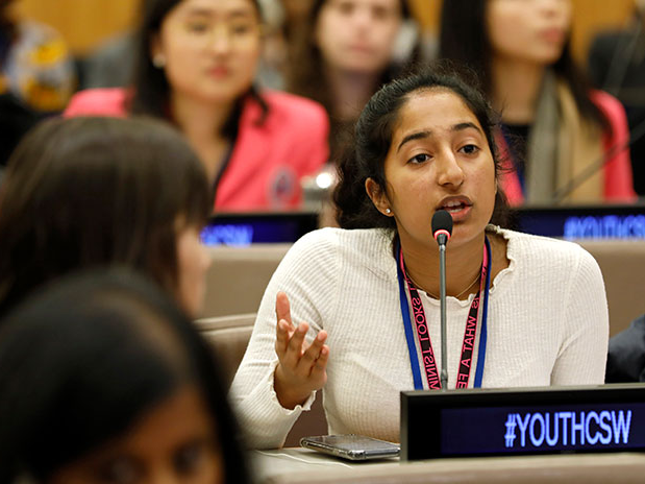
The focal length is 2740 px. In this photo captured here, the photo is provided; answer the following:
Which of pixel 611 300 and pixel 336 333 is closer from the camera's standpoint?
pixel 336 333

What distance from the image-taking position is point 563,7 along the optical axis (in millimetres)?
8125

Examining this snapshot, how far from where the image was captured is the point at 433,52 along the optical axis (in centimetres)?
899

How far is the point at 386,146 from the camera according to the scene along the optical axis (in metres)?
4.75

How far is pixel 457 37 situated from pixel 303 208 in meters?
1.49

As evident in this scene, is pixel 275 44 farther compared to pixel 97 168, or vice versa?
pixel 275 44

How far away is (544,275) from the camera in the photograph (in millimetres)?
4664

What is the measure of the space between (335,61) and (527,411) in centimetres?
584

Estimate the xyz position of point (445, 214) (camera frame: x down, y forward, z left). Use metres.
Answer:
(-0.04, 4.31, -0.19)

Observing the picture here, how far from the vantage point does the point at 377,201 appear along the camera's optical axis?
482 cm

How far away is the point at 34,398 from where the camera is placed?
74.9 inches

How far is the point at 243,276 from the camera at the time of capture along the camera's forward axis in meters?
5.57

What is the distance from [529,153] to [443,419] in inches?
182

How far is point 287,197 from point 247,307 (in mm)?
2404

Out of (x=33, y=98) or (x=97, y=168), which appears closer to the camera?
(x=97, y=168)

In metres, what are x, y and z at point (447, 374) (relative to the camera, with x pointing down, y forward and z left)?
(0.21, 4.32, -0.20)

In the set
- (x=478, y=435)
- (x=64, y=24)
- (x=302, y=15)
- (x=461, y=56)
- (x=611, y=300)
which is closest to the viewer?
(x=478, y=435)

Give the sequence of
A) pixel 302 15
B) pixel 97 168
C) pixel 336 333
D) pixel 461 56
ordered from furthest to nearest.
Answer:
pixel 302 15, pixel 461 56, pixel 336 333, pixel 97 168

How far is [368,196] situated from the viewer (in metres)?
4.97

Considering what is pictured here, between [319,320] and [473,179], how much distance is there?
1.17 feet

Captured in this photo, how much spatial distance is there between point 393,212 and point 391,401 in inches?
16.5

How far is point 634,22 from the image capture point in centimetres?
1240

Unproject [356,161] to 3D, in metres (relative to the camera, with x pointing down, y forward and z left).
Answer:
(-0.15, 4.94, -0.06)
